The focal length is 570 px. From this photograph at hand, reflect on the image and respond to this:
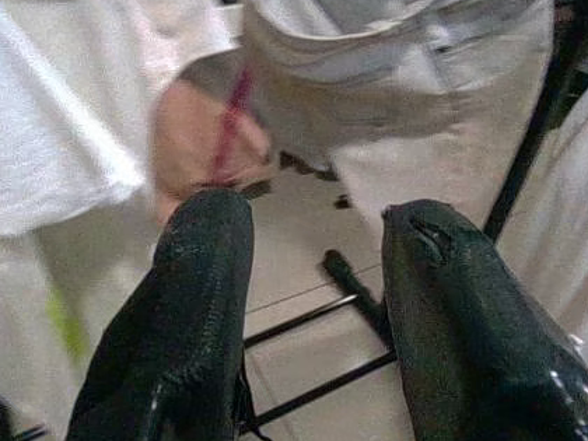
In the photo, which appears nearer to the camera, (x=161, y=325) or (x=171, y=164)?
(x=161, y=325)

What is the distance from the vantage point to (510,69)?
590 mm

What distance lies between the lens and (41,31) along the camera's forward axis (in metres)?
0.41

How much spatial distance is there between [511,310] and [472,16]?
538mm

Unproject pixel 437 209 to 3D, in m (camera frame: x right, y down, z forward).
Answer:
(0.022, -0.002, 0.089)

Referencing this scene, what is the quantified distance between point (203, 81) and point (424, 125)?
33.2 cm

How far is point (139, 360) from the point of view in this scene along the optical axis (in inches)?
2.47

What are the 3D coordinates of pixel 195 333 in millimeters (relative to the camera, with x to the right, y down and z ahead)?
(-11, 13, 65)

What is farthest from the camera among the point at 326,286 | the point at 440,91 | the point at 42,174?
the point at 326,286

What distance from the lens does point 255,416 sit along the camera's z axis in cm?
93.9

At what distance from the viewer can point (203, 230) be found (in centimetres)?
8.1

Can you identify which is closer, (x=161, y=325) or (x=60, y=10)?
(x=161, y=325)

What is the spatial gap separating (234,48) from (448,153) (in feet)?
1.18

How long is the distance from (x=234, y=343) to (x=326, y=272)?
3.563ft

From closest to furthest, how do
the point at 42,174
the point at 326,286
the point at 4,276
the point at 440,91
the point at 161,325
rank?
the point at 161,325 → the point at 42,174 → the point at 4,276 → the point at 440,91 → the point at 326,286

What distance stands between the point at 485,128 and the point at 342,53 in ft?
0.70

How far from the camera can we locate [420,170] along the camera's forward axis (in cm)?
70.6

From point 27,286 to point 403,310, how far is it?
1.539 ft

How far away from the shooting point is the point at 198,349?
6.4 cm

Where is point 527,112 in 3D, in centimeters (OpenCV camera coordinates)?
(25.9, -12.0, 63.0)

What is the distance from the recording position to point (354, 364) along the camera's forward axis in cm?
101.8

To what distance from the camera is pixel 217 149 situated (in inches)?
17.16

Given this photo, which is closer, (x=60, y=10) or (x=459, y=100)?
(x=60, y=10)
